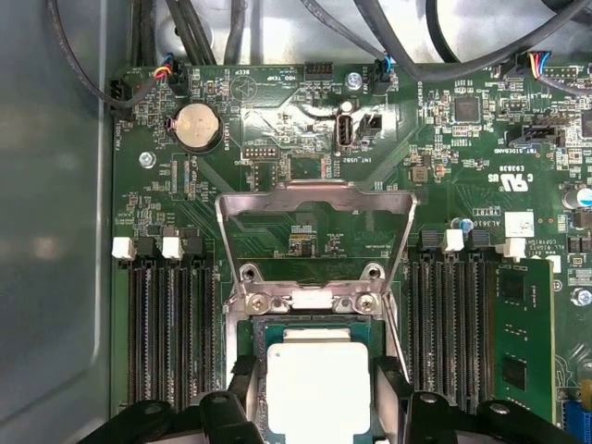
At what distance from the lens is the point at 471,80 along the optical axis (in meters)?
0.17

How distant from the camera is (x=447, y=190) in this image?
0.17 m

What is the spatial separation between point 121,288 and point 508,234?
17.5cm

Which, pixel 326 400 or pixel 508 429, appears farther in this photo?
pixel 326 400

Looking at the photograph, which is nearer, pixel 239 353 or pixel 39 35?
pixel 39 35

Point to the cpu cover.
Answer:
(314, 194)

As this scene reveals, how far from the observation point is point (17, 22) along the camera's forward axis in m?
0.11

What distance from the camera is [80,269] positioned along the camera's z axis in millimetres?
147

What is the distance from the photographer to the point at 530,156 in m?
0.17

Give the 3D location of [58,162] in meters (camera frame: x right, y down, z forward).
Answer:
(-0.086, -0.023, 0.134)

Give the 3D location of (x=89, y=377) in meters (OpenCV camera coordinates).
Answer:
(-0.085, 0.063, 0.151)

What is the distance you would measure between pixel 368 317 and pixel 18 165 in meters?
0.14

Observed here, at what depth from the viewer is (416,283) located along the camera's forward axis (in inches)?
6.36

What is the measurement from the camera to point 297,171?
166 millimetres

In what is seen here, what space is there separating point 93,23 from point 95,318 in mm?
127

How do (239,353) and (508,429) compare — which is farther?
(239,353)

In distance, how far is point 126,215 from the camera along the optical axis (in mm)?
166

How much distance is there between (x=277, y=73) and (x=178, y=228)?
84mm
